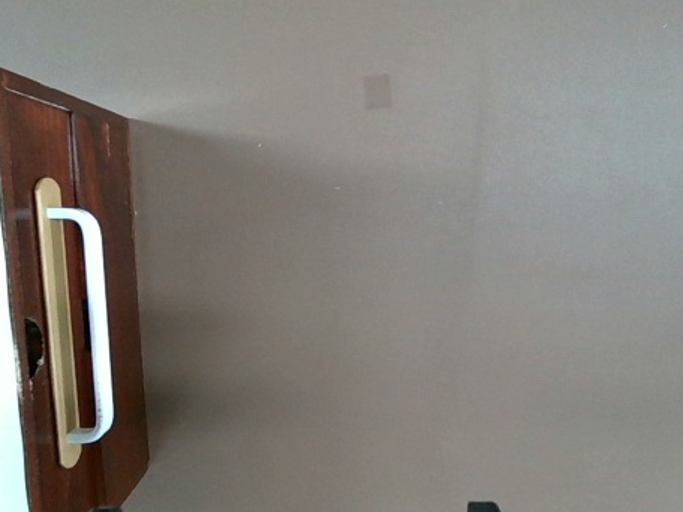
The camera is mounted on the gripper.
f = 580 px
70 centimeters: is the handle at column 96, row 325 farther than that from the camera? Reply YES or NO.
NO
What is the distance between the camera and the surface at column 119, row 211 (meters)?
0.517 meters
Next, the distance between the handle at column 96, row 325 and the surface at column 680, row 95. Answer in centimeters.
53.2 centimeters
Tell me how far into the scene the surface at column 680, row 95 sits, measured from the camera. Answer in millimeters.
532 millimeters
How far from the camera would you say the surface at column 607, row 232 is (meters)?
0.545 meters
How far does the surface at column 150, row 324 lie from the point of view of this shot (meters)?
0.563 meters
